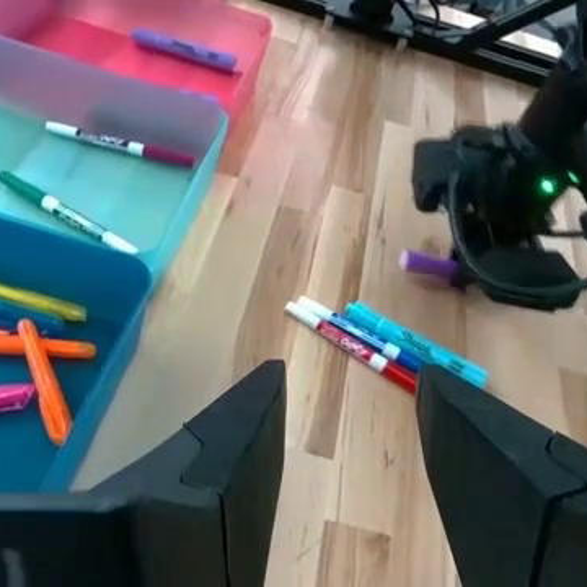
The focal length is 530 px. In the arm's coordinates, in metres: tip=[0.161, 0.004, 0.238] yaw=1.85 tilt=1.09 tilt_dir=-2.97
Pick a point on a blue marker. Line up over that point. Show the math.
Blue marker: at (413, 343)
Going straight down, the gripper lands: below the picture
Offset right in the picture ≈ 0.116 m
Offset up in the picture ≈ 0.193 m
Picture right, in the arm's axes = (cos(yaw), sin(yaw)) = (cos(1.85), sin(1.85)) = (-0.276, 0.961)
Picture up, in the arm's axes = (-sin(yaw), cos(yaw)) = (-0.961, -0.276)
Move = offset right × picture right + offset up × picture up = 0.116 × (-0.276, 0.961) + 0.193 × (-0.961, -0.276) = (-0.217, 0.058) m
Target = tip + move = (0.161, 0.004) + (-0.217, 0.058) = (-0.056, 0.062) m
Distance to move = √((-0.217)² + 0.058²) = 0.225 m
Lined up before the move (within 0.02 m)? 0.225 ≥ 0.02, so no
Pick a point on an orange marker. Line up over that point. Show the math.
Orange marker: at (51, 397)
Going straight down, the gripper lands: below the picture
Offset right in the picture ≈ -0.131 m
Offset up in the picture ≈ 0.113 m
Picture right, in the arm's axes = (cos(yaw), sin(yaw)) = (cos(1.85), sin(1.85)) = (-0.276, 0.961)
Picture up, in the arm's axes = (-sin(yaw), cos(yaw)) = (-0.961, -0.276)
Move = offset right × picture right + offset up × picture up = -0.131 × (-0.276, 0.961) + 0.113 × (-0.961, -0.276) = (-0.072, -0.157) m
Target = tip + move = (0.161, 0.004) + (-0.072, -0.157) = (0.089, -0.153) m
Distance to move = √((-0.072)² + (-0.157)²) = 0.173 m
Lined up before the move (within 0.02 m)? 0.173 ≥ 0.02, so no
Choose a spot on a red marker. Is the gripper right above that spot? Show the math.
Red marker: at (344, 341)
Going straight down, the gripper lands: below the picture
Offset right in the picture ≈ 0.062 m
Offset up in the picture ≈ 0.190 m
Picture right, in the arm's axes = (cos(yaw), sin(yaw)) = (cos(1.85), sin(1.85)) = (-0.276, 0.961)
Picture up, in the arm's axes = (-sin(yaw), cos(yaw)) = (-0.961, -0.276)
Move = offset right × picture right + offset up × picture up = 0.062 × (-0.276, 0.961) + 0.190 × (-0.961, -0.276) = (-0.200, 0.007) m
Target = tip + move = (0.161, 0.004) + (-0.200, 0.007) = (-0.039, 0.011) m
Distance to move = √((-0.200)² + 0.007²) = 0.200 m
Lined up (within 0.02 m)? 0.200 ≥ 0.02, so no
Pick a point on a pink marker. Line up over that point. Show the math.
Pink marker: at (4, 398)
Going straight down, the gripper lands: below the picture
Offset right in the picture ≈ -0.157 m
Offset up in the picture ≈ 0.109 m
Picture right, in the arm's axes = (cos(yaw), sin(yaw)) = (cos(1.85), sin(1.85)) = (-0.276, 0.961)
Picture up, in the arm's axes = (-sin(yaw), cos(yaw)) = (-0.961, -0.276)
Move = offset right × picture right + offset up × picture up = -0.157 × (-0.276, 0.961) + 0.109 × (-0.961, -0.276) = (-0.061, -0.181) m
Target = tip + move = (0.161, 0.004) + (-0.061, -0.181) = (0.100, -0.177) m
Distance to move = √((-0.061)² + (-0.181)²) = 0.191 m
Lined up before the move (within 0.02 m)? 0.191 ≥ 0.02, so no
